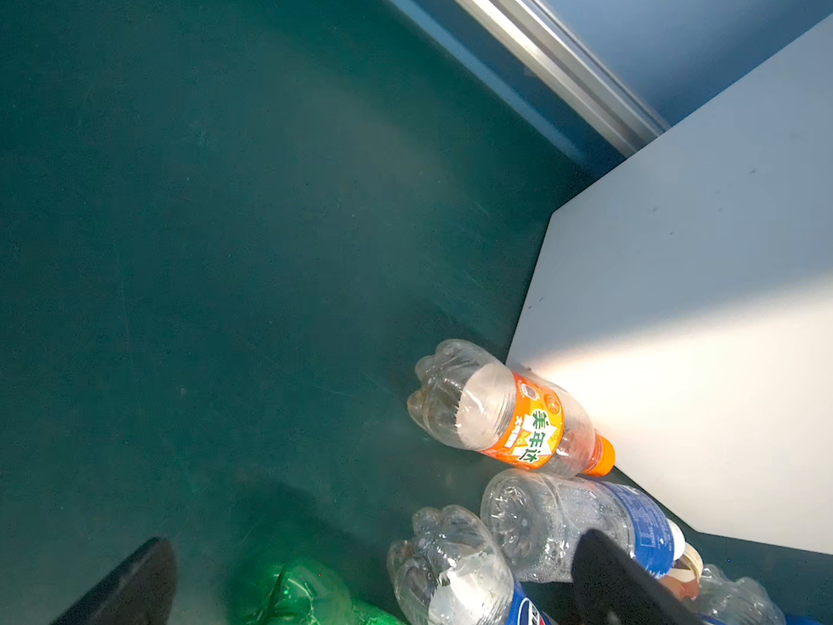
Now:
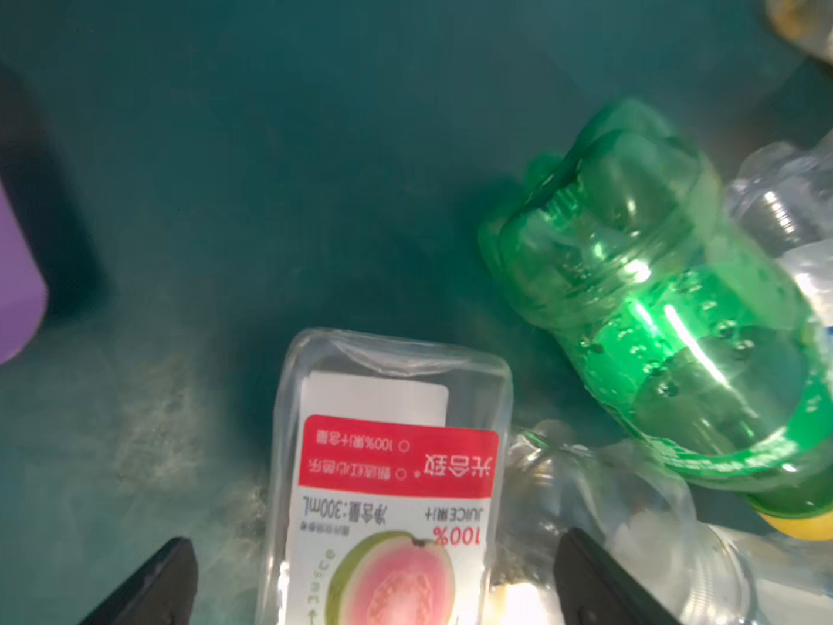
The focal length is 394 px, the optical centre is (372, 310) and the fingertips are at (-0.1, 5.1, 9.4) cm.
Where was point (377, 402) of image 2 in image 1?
out of view
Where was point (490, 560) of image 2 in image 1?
out of view
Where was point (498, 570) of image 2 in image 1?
out of view
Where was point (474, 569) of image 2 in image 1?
out of view
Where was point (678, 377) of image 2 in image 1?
out of view
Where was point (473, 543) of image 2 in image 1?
out of view
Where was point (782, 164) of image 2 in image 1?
[422, 536]
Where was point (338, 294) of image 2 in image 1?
out of view
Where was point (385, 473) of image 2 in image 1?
out of view
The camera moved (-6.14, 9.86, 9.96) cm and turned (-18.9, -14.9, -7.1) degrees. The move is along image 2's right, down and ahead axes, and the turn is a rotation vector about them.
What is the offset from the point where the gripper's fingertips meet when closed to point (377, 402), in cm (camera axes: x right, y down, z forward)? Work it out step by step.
Same point in image 1: out of view, so can't triangulate
Depth by eye ≈ 10.2 cm
Right of the camera ≈ 0.1 cm
Down from the camera ≈ 2.2 cm
From the fingertips = (right, down, depth) − fingertips = (0.1, 2.2, 10.2) − (-0.1, 5.1, 9.4) = (0.2, -2.9, 0.8) cm
Between the fingers? no
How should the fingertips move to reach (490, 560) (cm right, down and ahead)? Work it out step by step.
Same point in image 1: out of view, so can't triangulate
Depth by eye ≈ 10.9 cm
Right of the camera ≈ 3.3 cm
Down from the camera ≈ 6.4 cm
From the fingertips = (right, down, depth) − fingertips = (3.3, 6.4, 10.9) − (-0.1, 5.1, 9.4) = (3.4, 1.3, 1.5) cm
Between the fingers? no
